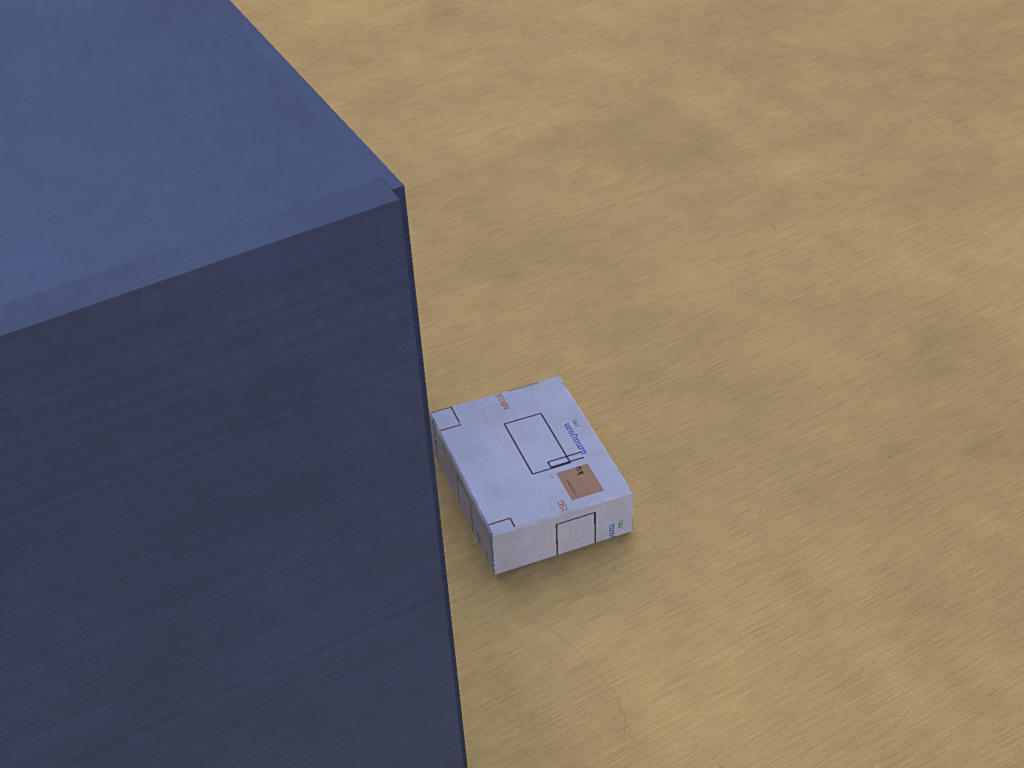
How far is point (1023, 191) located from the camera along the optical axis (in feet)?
2.284

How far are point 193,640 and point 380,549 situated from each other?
0.052m

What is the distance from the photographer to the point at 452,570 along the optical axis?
1.735ft

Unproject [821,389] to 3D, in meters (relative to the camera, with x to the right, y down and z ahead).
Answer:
(0.129, 0.002, 0.595)

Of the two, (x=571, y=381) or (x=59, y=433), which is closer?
(x=59, y=433)

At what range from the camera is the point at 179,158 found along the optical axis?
1.068ft

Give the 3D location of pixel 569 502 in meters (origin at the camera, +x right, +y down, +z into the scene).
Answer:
(0.021, 0.043, 0.522)

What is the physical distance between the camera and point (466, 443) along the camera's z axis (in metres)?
0.548

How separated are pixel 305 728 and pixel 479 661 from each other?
10.9cm

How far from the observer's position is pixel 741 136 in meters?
0.744

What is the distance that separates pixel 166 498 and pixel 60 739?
0.245ft

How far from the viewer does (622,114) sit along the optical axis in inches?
30.14

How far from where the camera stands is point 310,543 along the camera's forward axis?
356mm

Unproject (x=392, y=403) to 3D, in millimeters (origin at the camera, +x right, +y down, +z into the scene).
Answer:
(-29, 5, 343)

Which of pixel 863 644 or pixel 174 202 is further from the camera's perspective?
pixel 863 644

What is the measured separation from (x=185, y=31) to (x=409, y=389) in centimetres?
11.4

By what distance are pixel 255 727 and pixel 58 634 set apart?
2.94 inches

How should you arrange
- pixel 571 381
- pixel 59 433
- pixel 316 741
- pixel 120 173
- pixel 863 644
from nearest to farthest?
pixel 59 433 → pixel 120 173 → pixel 316 741 → pixel 863 644 → pixel 571 381

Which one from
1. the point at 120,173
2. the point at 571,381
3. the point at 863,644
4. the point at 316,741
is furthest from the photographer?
the point at 571,381

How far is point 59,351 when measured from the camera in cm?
28.7

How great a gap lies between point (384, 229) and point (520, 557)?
0.776ft

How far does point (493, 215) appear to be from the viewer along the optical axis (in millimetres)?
700
